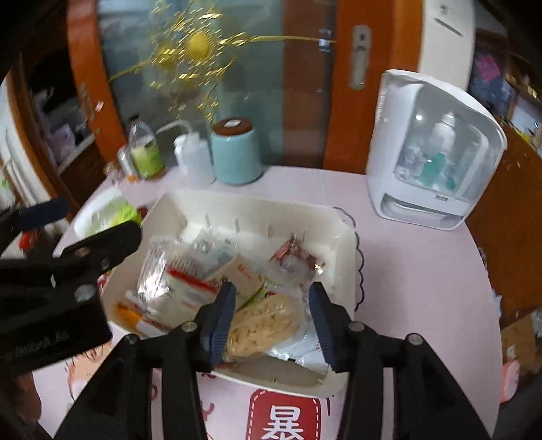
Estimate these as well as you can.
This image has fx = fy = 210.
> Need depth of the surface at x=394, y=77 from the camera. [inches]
About 8.7 in from the camera.
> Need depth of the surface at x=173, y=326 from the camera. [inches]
About 9.1 in from the camera.
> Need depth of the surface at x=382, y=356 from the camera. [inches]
About 2.5 in from the camera.
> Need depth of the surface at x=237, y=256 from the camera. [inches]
About 11.8 in from the camera.
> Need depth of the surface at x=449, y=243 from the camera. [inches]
About 13.8 in from the camera.
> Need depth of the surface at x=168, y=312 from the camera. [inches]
About 9.1 in from the camera.
